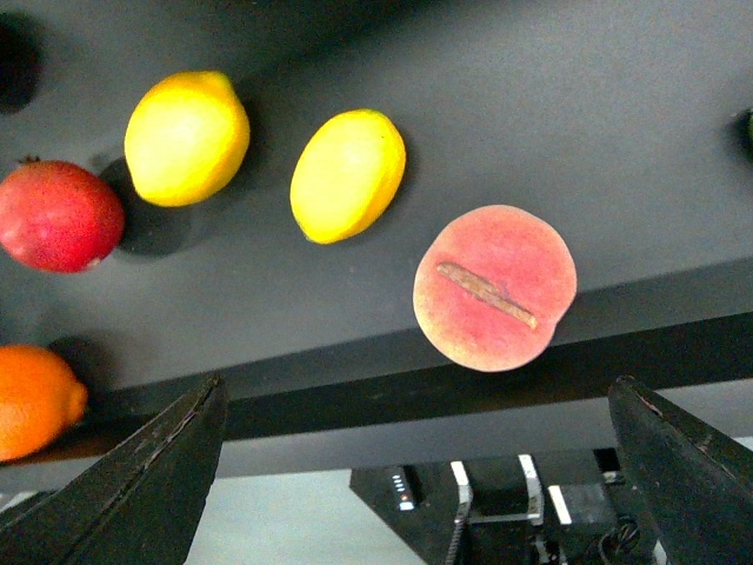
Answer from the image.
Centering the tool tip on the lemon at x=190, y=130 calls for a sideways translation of 11.5 centimeters to the left.
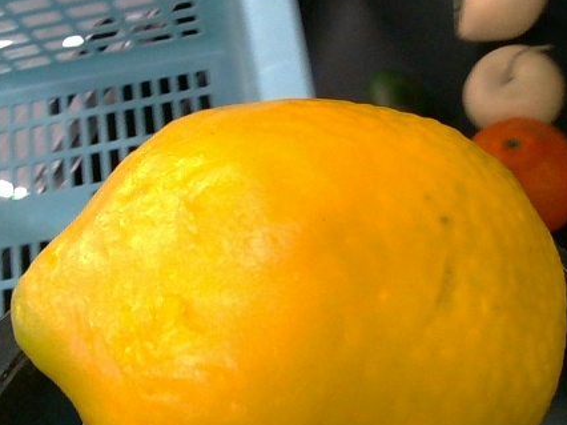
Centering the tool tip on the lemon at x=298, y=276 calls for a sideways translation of 0.5 centimeters to the left.
